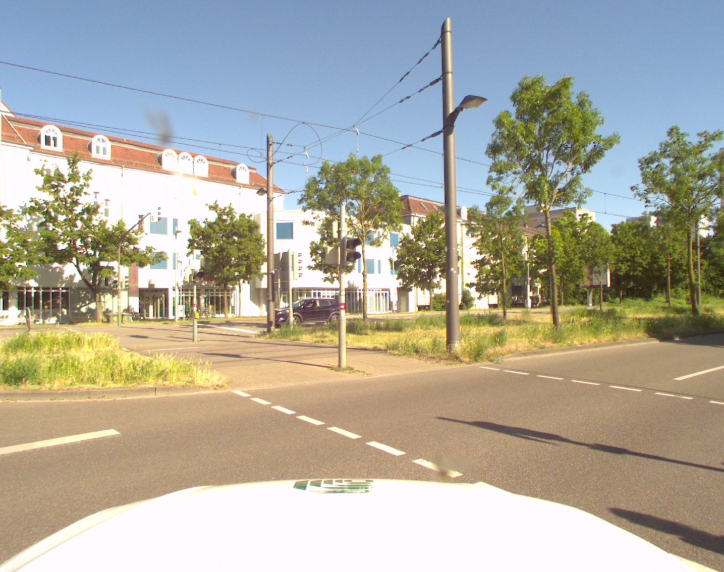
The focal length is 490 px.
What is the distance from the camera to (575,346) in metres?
14.2

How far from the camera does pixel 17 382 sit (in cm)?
745

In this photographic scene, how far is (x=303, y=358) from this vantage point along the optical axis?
474 inches

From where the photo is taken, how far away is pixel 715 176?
73.2ft

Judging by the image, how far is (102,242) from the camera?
34738mm

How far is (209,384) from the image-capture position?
27.2ft

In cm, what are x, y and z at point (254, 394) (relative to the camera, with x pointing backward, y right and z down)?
(-758, -173, 170)

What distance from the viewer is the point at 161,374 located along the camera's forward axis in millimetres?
8213

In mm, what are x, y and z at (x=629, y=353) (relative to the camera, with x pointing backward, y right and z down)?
(-13776, 7170, 1811)

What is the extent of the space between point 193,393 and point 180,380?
549mm

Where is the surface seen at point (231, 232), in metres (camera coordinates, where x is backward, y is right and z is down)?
(-37.56, -10.28, -4.09)

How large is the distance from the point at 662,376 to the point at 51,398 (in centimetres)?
1085

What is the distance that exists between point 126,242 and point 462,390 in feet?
107

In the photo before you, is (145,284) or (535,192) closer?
(535,192)

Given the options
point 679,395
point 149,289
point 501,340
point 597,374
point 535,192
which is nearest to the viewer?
point 679,395

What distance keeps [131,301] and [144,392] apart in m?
39.0

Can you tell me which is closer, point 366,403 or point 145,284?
point 366,403

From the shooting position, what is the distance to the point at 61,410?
6388 mm

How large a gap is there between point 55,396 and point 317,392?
399 cm

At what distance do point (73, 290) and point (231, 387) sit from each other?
125ft

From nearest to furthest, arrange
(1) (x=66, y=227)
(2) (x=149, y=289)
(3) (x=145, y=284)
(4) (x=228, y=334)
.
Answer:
(4) (x=228, y=334) < (1) (x=66, y=227) < (3) (x=145, y=284) < (2) (x=149, y=289)

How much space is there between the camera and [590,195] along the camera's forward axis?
17323 millimetres

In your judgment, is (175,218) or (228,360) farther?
(175,218)
